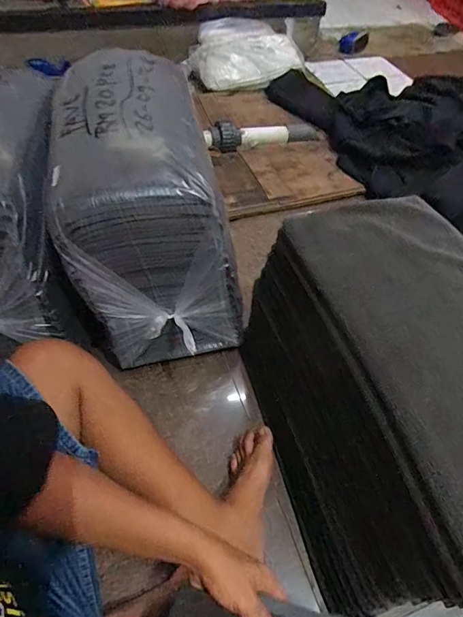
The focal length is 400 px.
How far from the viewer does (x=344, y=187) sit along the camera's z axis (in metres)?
1.172

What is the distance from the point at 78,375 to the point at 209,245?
26.7cm

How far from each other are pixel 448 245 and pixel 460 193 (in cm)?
56.8

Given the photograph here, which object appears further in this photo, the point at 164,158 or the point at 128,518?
the point at 164,158

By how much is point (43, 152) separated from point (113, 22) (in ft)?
5.563

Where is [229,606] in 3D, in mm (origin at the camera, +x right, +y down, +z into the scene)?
(-2, 318, 431)

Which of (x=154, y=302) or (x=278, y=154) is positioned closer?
(x=154, y=302)

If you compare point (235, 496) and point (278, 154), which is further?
point (278, 154)

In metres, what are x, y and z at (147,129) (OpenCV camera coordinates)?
(-0.130, -0.275, 0.623)

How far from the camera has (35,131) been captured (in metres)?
0.666

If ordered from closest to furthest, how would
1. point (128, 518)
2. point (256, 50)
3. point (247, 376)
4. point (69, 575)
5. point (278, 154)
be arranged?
point (128, 518) → point (69, 575) → point (247, 376) → point (278, 154) → point (256, 50)

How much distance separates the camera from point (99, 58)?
0.765 m

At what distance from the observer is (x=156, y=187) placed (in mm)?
557

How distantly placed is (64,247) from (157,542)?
394 millimetres

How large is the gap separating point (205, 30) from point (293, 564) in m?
1.993

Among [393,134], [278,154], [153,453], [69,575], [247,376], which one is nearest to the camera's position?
[69,575]

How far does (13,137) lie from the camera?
679mm

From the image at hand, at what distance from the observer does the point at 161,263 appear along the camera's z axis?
0.607 meters

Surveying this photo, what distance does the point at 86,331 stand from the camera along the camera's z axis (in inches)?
26.99

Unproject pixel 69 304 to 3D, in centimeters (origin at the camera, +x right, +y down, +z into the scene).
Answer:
(-26.1, -0.6, 65.0)

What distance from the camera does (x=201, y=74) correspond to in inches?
63.52

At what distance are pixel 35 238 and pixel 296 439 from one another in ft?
1.699

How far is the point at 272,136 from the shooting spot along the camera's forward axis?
1.355 metres
